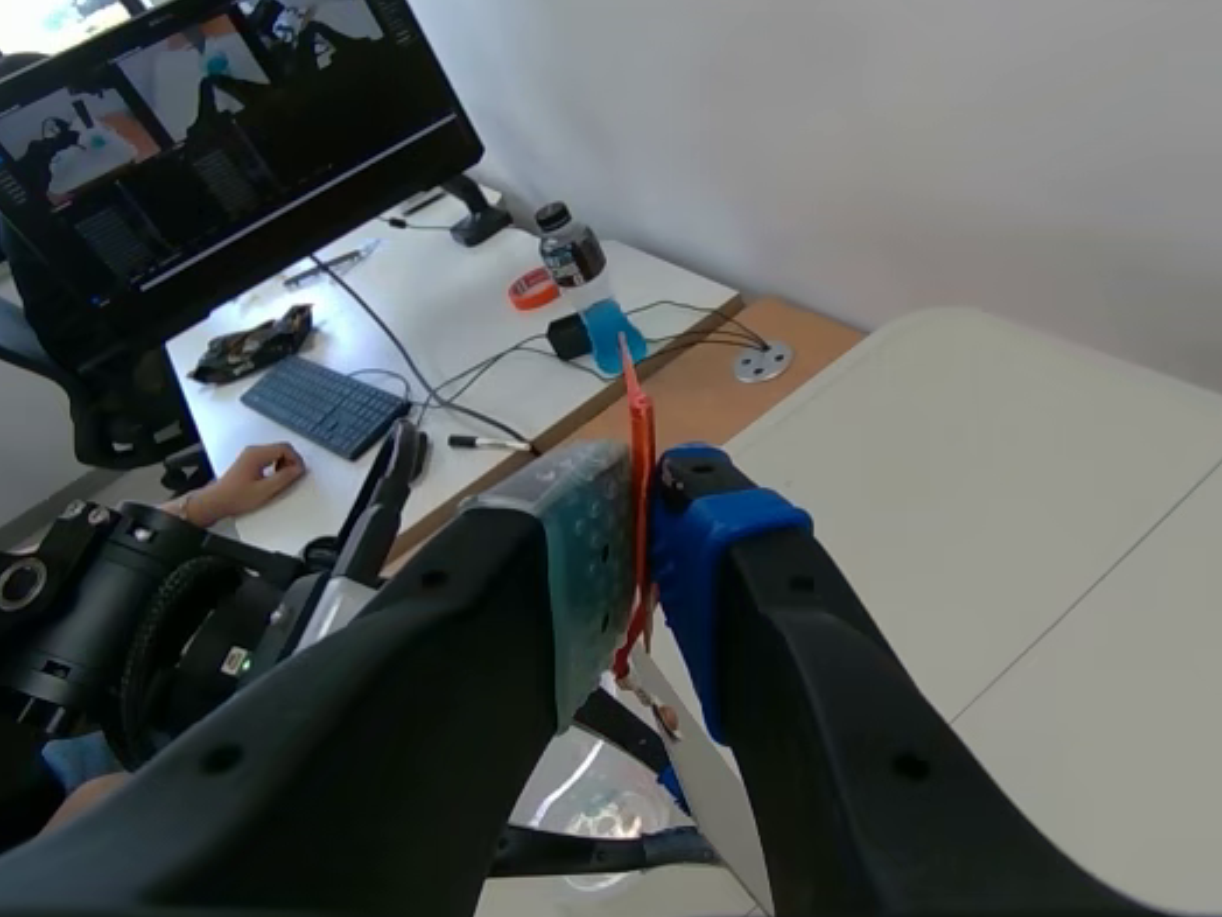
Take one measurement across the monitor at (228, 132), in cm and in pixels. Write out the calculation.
Actual size ≈ 60.3 cm
Edges: (25, 239), (420, 32)
Size in the image = √((420 − 25)² + (239 − 32)²) = 446 px
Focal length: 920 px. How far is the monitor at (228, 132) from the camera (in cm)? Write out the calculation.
Depth = focal length × actual size ÷ size in the image = 920 × 60.3 ÷ 446 = 124.4 cm
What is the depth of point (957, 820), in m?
0.06
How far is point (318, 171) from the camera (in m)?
1.35
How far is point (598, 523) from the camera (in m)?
0.12
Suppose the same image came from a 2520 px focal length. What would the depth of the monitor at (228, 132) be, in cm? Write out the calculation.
Depth = focal length × actual size ÷ size in the image = 2520 × 60.3 ÷ 446 = 340.7 cm
